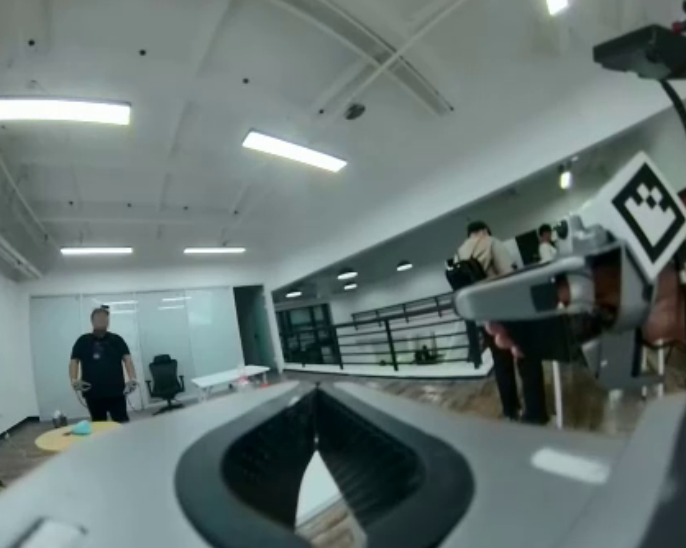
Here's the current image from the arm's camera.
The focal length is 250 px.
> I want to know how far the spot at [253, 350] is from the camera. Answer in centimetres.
Approximately 584.5 centimetres
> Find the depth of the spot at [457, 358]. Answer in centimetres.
Approximately 348.8 centimetres
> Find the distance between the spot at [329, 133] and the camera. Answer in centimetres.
Approximately 313.2 centimetres
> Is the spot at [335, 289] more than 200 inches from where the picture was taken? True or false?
True
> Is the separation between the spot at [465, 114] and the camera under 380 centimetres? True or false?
True
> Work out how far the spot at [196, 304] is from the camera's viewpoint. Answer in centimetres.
Approximately 482.7 centimetres
